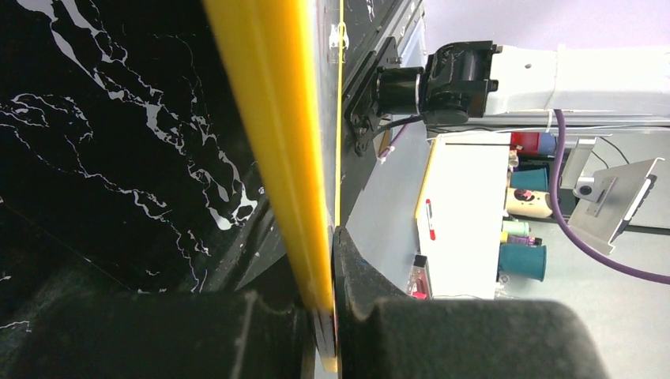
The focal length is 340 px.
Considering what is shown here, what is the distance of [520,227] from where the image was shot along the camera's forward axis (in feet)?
9.05

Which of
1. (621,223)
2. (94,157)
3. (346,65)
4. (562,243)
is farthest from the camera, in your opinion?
(562,243)

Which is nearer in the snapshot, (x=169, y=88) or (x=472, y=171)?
(x=169, y=88)

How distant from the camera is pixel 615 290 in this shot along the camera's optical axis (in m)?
2.42

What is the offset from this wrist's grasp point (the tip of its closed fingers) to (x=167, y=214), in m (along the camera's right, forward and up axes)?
(-0.093, 0.052, 0.005)

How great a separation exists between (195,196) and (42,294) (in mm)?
91

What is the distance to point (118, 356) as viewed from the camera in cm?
3.0

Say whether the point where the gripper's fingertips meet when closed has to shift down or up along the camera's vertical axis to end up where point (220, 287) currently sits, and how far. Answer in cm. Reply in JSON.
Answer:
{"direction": "down", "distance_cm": 5.1}

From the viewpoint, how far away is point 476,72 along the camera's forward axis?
38.1cm

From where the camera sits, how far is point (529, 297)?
249.8cm

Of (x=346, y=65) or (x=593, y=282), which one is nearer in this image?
(x=346, y=65)

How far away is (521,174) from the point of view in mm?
3092

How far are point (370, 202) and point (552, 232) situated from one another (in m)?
2.93

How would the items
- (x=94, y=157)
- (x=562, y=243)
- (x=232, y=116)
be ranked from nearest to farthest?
(x=94, y=157) < (x=232, y=116) < (x=562, y=243)

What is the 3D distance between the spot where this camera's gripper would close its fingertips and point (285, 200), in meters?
0.10

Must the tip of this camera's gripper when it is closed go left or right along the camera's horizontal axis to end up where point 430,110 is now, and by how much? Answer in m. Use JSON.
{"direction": "right", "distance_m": 0.125}

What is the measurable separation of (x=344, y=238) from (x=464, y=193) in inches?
122.59

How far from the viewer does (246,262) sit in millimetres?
272

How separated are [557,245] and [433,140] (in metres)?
2.50

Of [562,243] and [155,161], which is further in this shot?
[562,243]

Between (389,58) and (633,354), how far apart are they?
2.80 m

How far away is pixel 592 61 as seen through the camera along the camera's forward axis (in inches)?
13.53

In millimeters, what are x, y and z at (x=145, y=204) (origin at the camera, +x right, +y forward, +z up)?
(-101, 188, -6)

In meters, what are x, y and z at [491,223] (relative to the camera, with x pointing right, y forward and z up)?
(1.326, 2.779, -0.247)

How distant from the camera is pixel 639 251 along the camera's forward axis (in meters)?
2.57

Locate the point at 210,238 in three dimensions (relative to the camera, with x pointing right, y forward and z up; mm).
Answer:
(-81, 233, -31)

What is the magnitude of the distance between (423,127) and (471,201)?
2.40m
